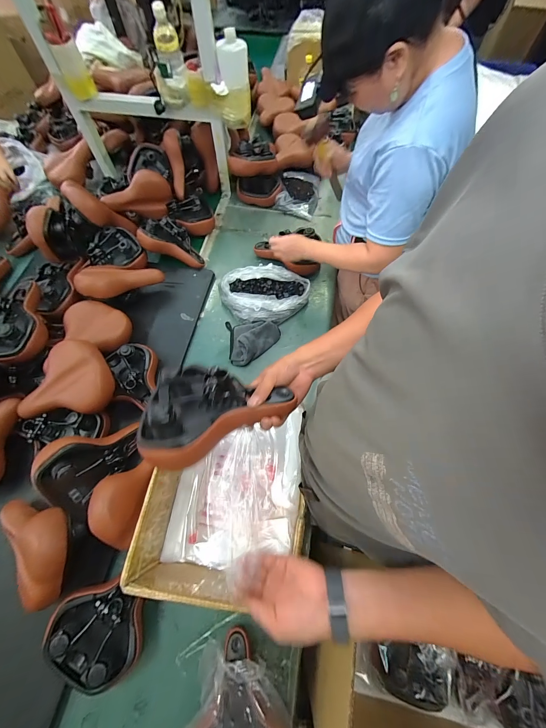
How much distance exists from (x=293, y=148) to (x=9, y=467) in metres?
1.517

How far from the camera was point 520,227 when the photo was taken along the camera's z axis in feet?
0.560

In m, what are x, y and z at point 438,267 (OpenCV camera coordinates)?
(0.135, -0.079, 0.224)

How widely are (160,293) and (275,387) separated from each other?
2.351ft

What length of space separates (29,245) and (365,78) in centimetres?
123.2

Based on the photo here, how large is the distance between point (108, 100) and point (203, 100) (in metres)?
0.408

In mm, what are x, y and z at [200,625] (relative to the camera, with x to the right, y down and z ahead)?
(-163, 585, 613)

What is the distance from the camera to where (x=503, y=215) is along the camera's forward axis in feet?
0.607

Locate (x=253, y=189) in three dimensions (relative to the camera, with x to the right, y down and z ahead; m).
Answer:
(-0.081, -0.713, 1.121)

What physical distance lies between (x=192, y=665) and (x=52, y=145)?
221.3 centimetres

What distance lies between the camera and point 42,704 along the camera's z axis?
0.577 m

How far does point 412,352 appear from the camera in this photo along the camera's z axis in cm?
23.2

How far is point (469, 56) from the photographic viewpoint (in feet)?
1.613

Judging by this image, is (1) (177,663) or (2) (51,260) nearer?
(1) (177,663)

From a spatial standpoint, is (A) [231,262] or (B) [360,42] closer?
(B) [360,42]

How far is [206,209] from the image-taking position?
3.489ft

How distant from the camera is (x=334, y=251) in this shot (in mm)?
780

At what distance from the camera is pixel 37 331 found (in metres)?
0.769

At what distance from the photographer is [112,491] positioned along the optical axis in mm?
596

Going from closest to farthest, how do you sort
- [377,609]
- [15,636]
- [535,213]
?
[535,213]
[377,609]
[15,636]

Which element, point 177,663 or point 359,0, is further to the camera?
point 177,663

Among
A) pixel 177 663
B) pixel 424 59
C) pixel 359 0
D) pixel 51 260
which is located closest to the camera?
pixel 359 0

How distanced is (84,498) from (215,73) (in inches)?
51.72
